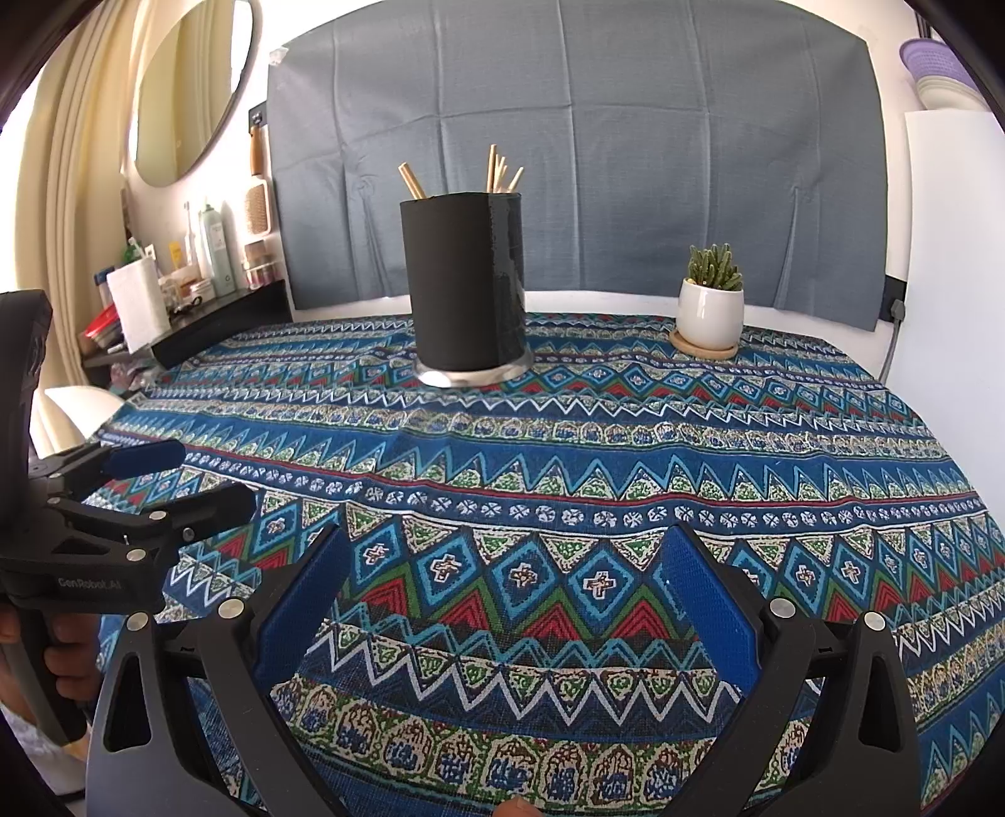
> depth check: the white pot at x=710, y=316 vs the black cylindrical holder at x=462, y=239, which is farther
white pot
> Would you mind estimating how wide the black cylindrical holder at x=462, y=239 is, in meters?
0.098
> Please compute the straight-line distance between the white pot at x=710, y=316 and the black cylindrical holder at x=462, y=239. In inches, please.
10.2
